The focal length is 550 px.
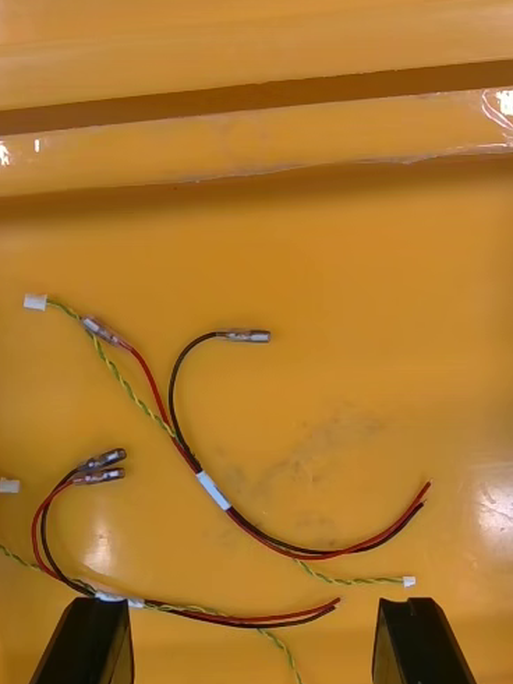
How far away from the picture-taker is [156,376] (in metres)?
0.236

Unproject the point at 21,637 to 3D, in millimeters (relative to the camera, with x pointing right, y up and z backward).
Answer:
(-121, -151, -278)

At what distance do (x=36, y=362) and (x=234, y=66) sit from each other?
150mm

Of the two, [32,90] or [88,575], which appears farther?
[88,575]

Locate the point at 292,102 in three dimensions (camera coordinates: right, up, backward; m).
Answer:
(0.009, 0.063, -0.146)

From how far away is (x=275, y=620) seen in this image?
277mm

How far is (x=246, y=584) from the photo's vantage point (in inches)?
10.62

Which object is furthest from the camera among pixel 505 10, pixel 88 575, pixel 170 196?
pixel 88 575

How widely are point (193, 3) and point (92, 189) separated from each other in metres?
0.089

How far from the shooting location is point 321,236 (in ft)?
0.719

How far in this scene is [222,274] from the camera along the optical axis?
0.223 meters

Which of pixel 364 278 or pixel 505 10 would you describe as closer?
pixel 505 10

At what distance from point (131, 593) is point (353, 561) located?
4.35 inches

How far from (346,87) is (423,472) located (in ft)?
0.574

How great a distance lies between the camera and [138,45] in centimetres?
13.8

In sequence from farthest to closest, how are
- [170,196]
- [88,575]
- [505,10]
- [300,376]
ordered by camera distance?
[88,575] > [300,376] > [170,196] > [505,10]

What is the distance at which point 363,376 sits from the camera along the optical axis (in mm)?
238

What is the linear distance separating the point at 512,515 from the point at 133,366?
0.192m

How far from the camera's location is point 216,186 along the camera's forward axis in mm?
212

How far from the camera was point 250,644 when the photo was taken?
11.10 inches

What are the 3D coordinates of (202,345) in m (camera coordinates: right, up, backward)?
(-0.023, -0.002, -0.232)

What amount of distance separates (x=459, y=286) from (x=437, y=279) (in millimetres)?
10

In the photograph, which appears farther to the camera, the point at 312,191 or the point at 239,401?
the point at 239,401
